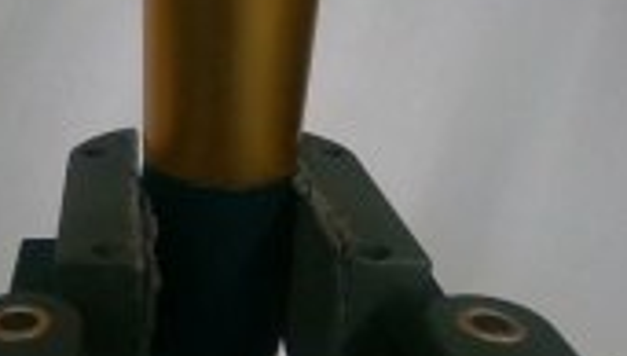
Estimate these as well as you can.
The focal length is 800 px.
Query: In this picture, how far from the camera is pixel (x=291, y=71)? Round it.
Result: 0.08 metres
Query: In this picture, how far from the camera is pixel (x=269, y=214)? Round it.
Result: 0.09 metres
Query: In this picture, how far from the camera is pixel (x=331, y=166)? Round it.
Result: 0.10 metres
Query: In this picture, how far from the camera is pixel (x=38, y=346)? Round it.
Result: 0.06 metres
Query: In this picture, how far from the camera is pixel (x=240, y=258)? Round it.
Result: 0.09 metres
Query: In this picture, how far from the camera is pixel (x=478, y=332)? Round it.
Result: 0.07 metres
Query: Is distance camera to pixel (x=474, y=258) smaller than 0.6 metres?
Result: yep
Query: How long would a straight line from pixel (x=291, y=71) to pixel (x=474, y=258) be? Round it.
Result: 0.16 metres
